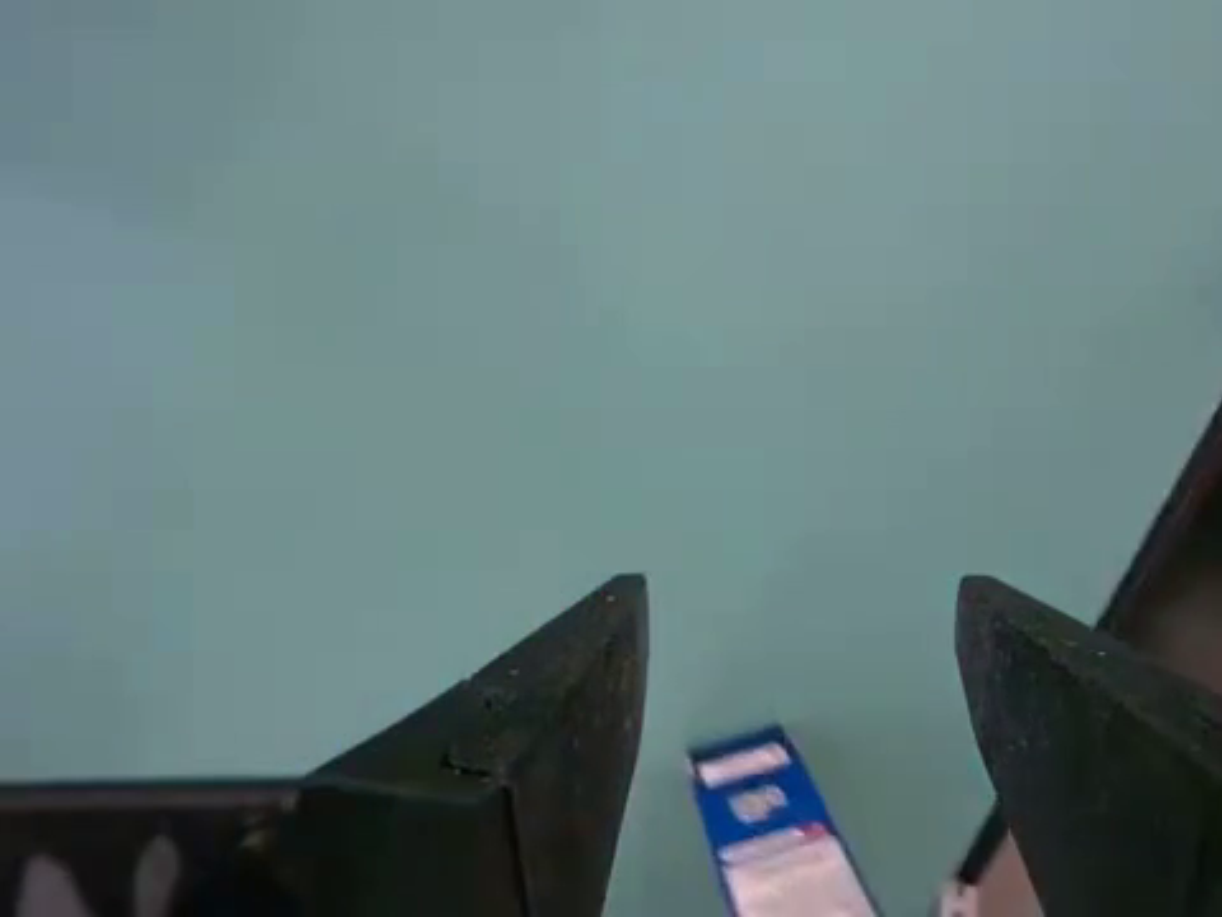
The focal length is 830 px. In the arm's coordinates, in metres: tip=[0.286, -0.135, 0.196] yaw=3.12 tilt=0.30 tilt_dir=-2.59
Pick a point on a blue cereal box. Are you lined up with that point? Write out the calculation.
Blue cereal box: at (787, 874)
Spot straight below the gripper: (623, 419)
Gap right in the picture ≈ 0.037 m
Gap up in the picture ≈ -0.135 m
Picture right, in the arm's axes = (cos(yaw), sin(yaw)) = (cos(3.12), sin(3.12)) = (-1.000, 0.022)
Picture up, in the arm's axes = (-sin(yaw), cos(yaw)) = (-0.022, -1.000)
Move = gap right × picture right + gap up × picture up = 0.037 × (-1.000, 0.022) + (-0.135) × (-0.022, -1.000) = (-0.034, 0.136) m
New position = tip + move = (0.286, -0.135) + (-0.034, 0.136) = (0.252, 0.001) m
Distance to move = √((-0.034)² + 0.136²) = 0.140 m
Lined up (within 0.02 m)? 0.140 ≥ 0.02, so no
